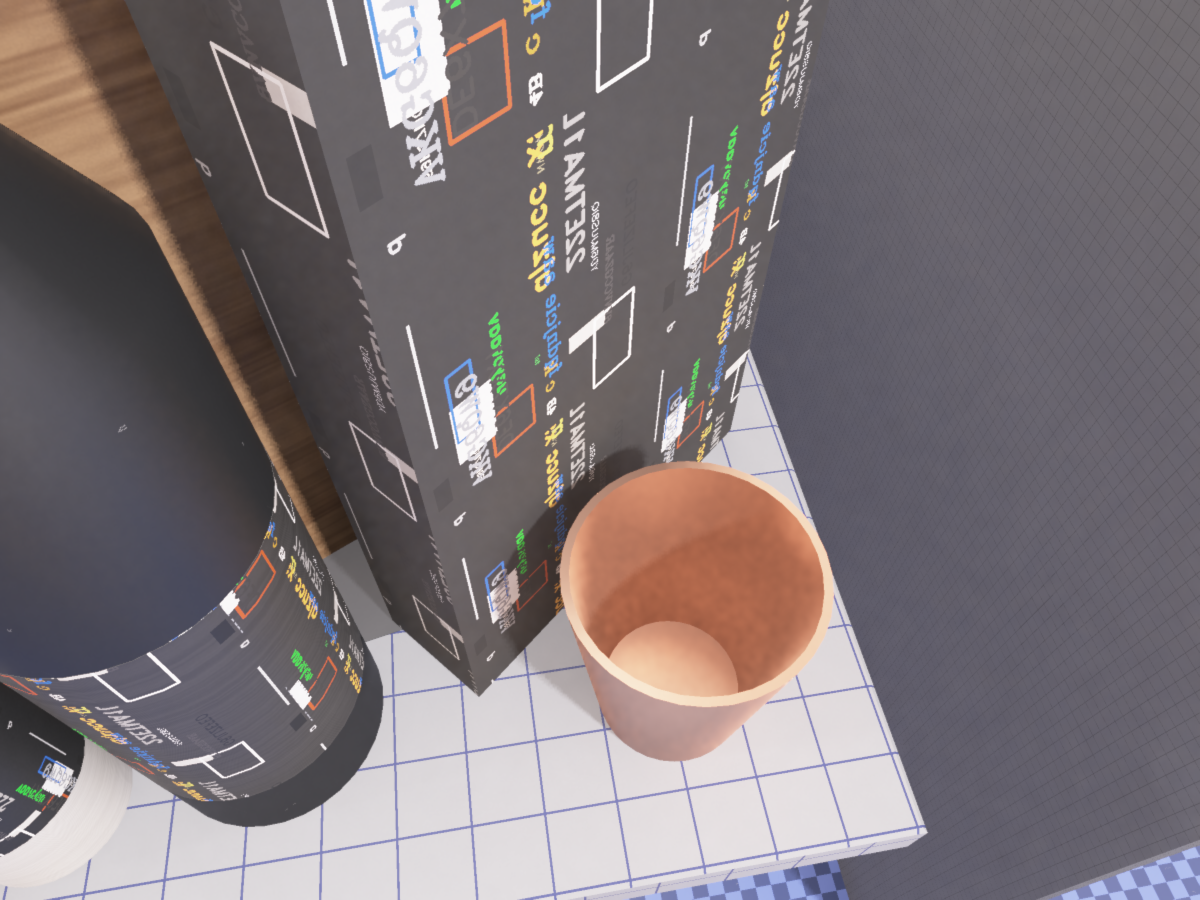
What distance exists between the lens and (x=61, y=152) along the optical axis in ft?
0.694

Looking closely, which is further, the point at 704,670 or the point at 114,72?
the point at 704,670

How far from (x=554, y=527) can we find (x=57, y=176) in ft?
0.654

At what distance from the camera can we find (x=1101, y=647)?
496mm

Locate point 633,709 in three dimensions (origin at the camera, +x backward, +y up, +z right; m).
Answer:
(-0.280, -0.086, 0.011)

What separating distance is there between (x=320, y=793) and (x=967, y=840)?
0.575 m

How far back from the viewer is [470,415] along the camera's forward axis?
228 millimetres

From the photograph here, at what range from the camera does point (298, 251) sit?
17.9cm

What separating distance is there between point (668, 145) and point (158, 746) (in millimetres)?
224

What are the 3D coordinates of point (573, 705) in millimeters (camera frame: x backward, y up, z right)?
(-357, -108, -11)

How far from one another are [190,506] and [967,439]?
0.553 m

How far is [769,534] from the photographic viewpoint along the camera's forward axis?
30.8 centimetres

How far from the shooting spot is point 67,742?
29.3cm

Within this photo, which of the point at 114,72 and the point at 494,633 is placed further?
the point at 494,633

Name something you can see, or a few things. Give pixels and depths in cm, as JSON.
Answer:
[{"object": "cup", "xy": [692, 602], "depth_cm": 36.2}]

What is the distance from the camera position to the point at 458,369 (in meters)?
0.212

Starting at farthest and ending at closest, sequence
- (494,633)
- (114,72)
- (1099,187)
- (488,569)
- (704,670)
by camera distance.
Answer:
1. (1099,187)
2. (704,670)
3. (494,633)
4. (488,569)
5. (114,72)

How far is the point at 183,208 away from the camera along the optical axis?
0.241 meters
